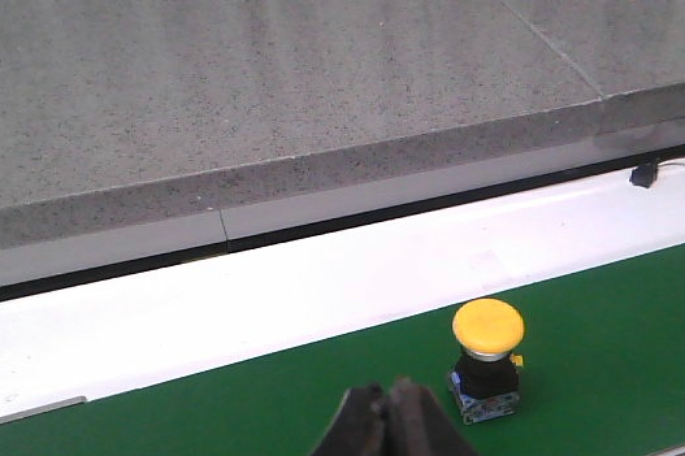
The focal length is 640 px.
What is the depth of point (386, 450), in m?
0.10
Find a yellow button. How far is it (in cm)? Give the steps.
Position in the image: (488, 325)
Endpoints: (452, 326), (524, 326)
Span in the image = 524 - 452 = 72 px
Actual span: about 3.7 cm
Depth = focal length * actual span / span in the image = 640 * 3.7 / 72 = 32.9 cm
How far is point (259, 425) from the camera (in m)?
0.39
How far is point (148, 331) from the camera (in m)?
0.54
